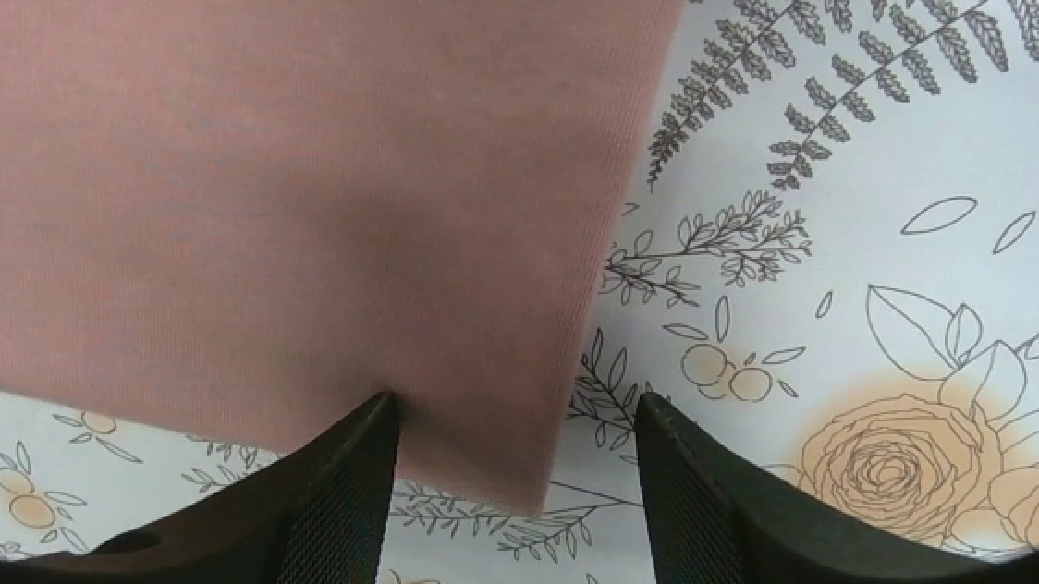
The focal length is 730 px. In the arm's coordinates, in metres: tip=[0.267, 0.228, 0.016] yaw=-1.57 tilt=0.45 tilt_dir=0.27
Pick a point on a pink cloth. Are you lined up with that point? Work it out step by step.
Pink cloth: at (289, 132)
Going straight down, the gripper lands at: (516, 404)
Gap right in the picture ≈ -0.041 m
Gap up in the picture ≈ 0.056 m
Picture right, in the arm's axes = (cos(yaw), sin(yaw)) = (cos(-1.57), sin(-1.57)) = (0.001, -1.000)
Picture up, in the arm's axes = (-sin(yaw), cos(yaw)) = (1.000, 0.001)
Move = gap right × picture right + gap up × picture up = -0.041 × (0.001, -1.000) + 0.056 × (1.000, 0.001) = (0.056, 0.041) m
New position = tip + move = (0.267, 0.228) + (0.056, 0.041) = (0.323, 0.269) m
Length of the move = √(0.056² + 0.041²) = 0.069 m
Lined up (within 0.02 m)? 0.069 ≥ 0.02, so no
